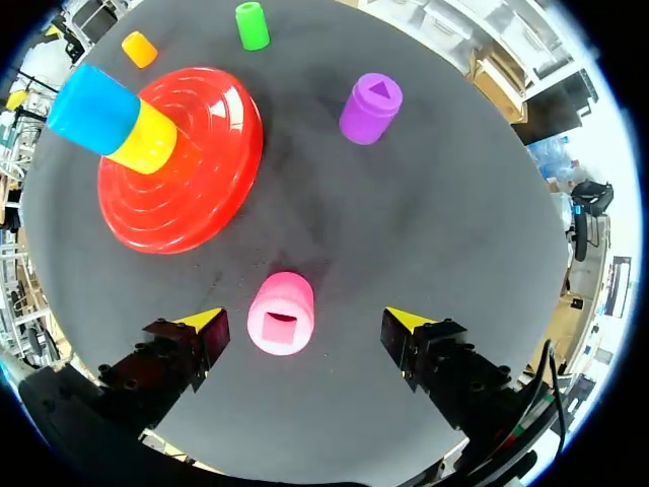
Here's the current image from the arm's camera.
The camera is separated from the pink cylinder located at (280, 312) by 3.9 in.
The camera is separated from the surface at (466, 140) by 6.1 in.
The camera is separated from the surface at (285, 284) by 4.8 in.
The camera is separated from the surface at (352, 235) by 6.1 in.
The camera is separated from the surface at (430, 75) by 6.0 in.
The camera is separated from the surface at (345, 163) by 6.0 in.
